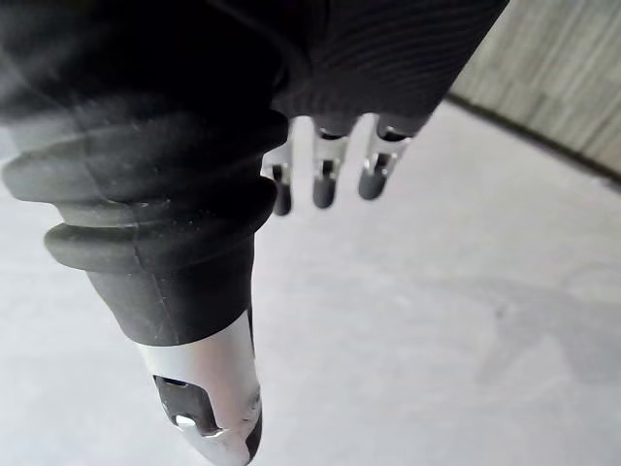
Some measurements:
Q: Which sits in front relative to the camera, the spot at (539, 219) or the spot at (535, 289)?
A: the spot at (535, 289)
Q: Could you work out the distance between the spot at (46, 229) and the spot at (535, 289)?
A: 656 millimetres
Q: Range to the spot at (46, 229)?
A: 412 millimetres
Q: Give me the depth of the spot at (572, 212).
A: 446 millimetres
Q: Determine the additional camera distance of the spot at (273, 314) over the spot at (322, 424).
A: 66 millimetres
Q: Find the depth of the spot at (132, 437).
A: 265 millimetres
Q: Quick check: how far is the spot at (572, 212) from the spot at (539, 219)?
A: 63 millimetres
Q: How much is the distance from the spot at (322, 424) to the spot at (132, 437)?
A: 173 millimetres
